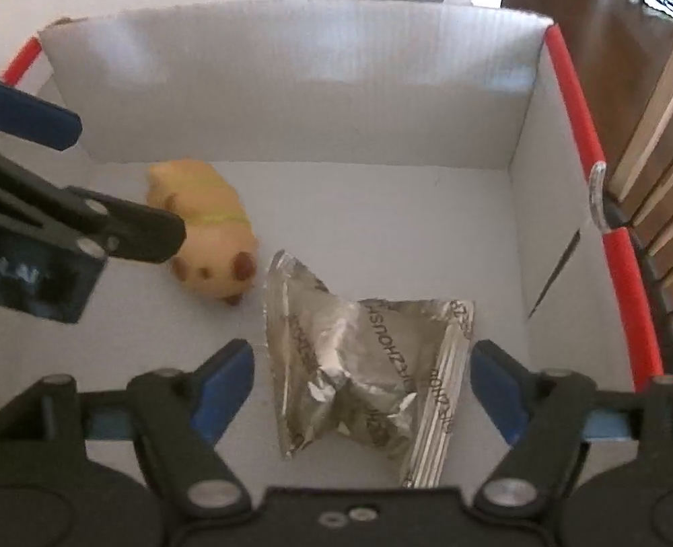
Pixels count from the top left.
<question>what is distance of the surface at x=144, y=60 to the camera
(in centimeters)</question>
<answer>roughly 23.8 centimeters</answer>
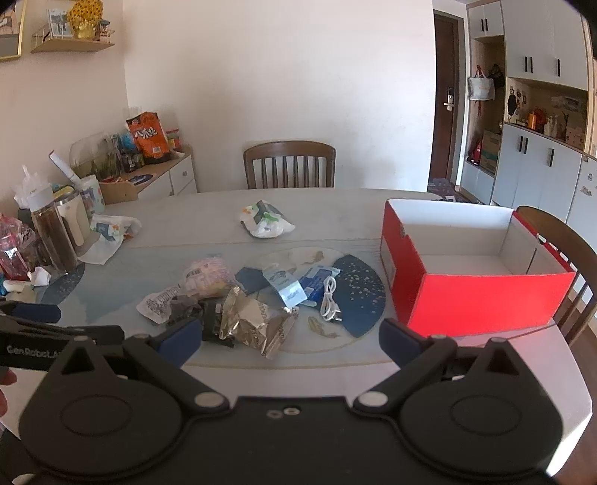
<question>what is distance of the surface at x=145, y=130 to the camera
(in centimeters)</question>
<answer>roughly 105.4 centimeters</answer>
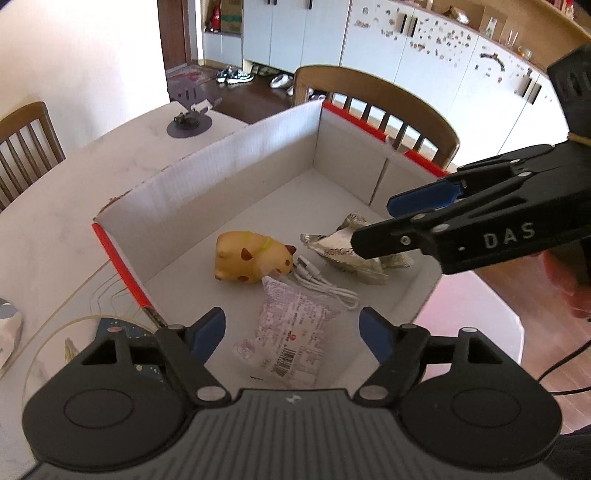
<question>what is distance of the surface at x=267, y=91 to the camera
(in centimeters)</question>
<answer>roughly 207.7 centimeters</answer>
